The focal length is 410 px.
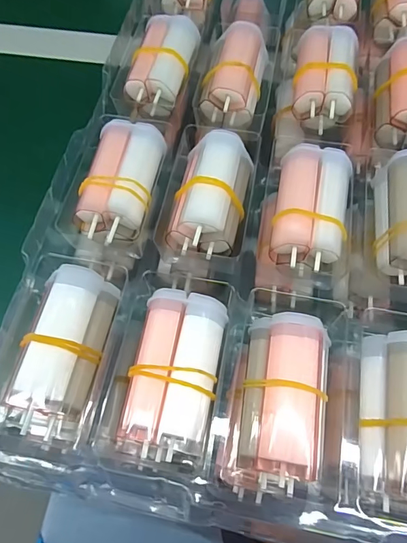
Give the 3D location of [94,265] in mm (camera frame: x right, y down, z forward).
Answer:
(-65, -3, 245)

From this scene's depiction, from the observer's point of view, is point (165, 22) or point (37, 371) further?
point (165, 22)

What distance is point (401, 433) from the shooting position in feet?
0.530

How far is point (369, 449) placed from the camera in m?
0.168

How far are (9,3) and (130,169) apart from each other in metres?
0.378

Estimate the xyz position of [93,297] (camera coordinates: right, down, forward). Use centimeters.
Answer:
(-5.2, 1.2, 19.4)

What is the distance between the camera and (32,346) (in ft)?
0.583

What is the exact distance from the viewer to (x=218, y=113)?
0.261 metres

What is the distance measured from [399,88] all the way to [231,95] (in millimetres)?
101

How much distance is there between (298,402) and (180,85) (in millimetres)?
206

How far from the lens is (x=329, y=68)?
248 millimetres

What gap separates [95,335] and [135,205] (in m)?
0.069

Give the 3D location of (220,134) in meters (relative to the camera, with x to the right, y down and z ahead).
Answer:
(0.009, -0.076, 0.228)

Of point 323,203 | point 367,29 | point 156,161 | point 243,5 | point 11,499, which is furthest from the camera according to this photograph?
point 11,499

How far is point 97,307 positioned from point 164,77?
0.497 ft

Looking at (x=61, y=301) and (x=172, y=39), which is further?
(x=172, y=39)

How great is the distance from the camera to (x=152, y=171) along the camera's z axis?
23.1 centimetres

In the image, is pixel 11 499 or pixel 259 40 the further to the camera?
pixel 11 499

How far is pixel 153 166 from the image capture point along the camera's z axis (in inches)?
9.14

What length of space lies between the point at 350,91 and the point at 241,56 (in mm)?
70

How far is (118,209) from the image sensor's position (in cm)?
21.0

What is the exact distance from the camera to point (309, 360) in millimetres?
170

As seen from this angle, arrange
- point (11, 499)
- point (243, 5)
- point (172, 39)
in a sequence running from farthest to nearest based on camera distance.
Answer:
point (11, 499) > point (243, 5) > point (172, 39)
